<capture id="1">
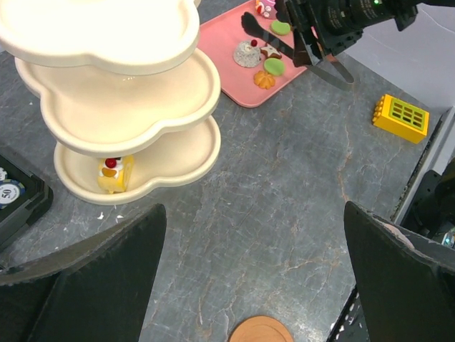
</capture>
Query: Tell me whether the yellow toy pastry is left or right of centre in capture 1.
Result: left
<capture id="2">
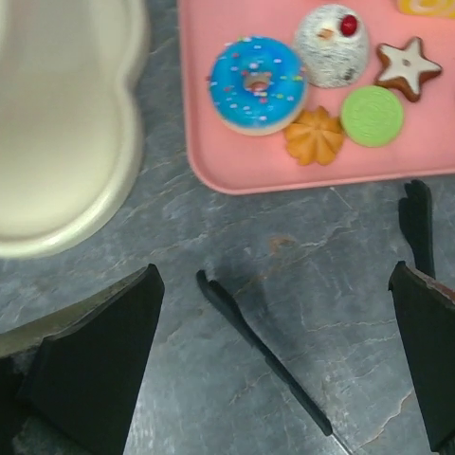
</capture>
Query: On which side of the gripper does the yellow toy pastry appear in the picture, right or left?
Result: right
